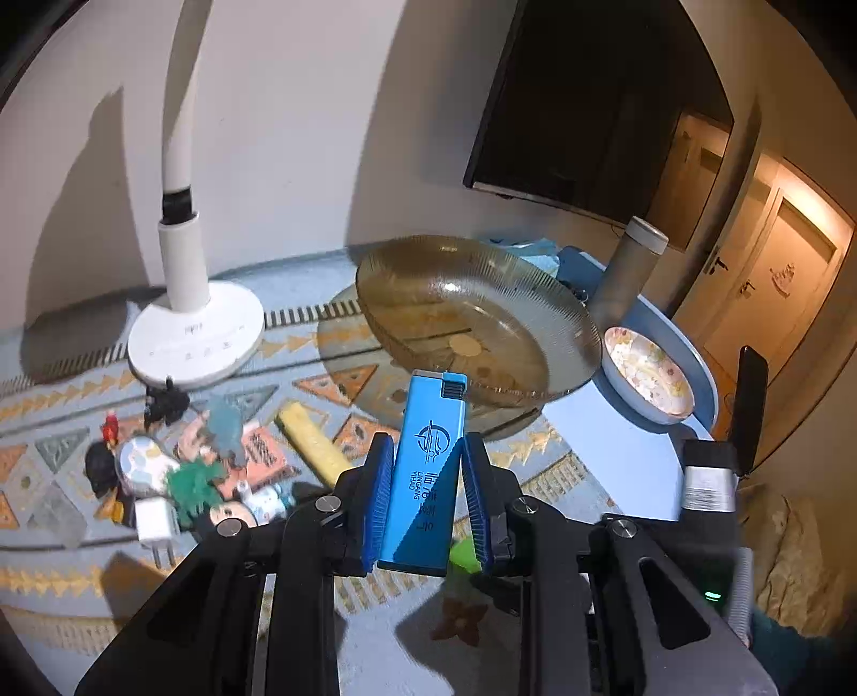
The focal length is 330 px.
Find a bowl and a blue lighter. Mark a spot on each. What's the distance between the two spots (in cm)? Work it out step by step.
Bowl: at (649, 383), depth ≈ 42.0 cm
Blue lighter: at (418, 532), depth ≈ 8.5 cm
Offset in the image plane ≈ 34.7 cm
Depth offset = 42.0 - 8.5 = 33.5 cm
Distance = sqrt(offset in the image plane^2 + depth offset^2) = sqrt(34.7^2 + 33.5^2) = 48.2 cm
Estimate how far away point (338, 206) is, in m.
0.38
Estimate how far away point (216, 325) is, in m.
0.28
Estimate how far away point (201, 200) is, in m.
0.27
